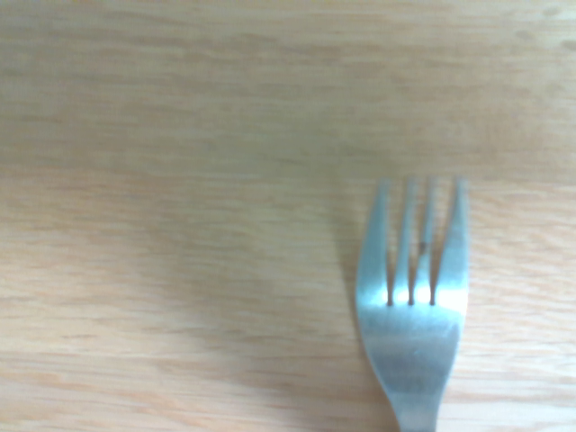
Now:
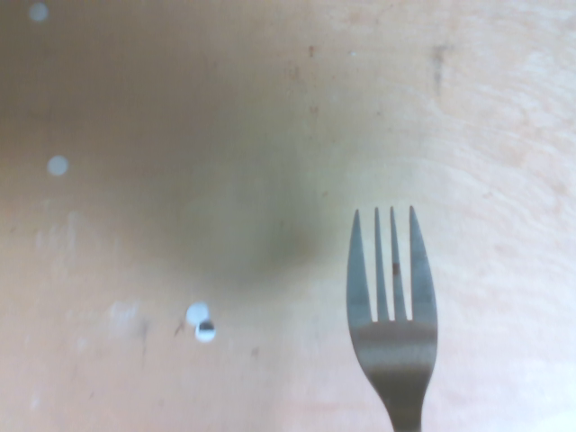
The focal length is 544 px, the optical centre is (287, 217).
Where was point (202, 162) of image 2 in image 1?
out of view
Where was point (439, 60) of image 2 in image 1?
out of view
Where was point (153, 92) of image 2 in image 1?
out of view
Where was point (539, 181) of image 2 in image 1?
out of view
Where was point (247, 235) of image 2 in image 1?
out of view
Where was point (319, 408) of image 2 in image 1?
out of view
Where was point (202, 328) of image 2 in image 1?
out of view
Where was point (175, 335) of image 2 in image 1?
out of view
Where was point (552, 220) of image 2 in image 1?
out of view
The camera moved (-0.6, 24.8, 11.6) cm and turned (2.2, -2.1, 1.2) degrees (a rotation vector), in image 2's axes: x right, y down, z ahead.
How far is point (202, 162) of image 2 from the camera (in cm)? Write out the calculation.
In image 1: out of view, so can't triangulate
Depth ≈ 22.4 cm
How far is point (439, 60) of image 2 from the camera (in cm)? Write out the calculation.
In image 1: out of view, so can't triangulate
Depth ≈ 22.0 cm
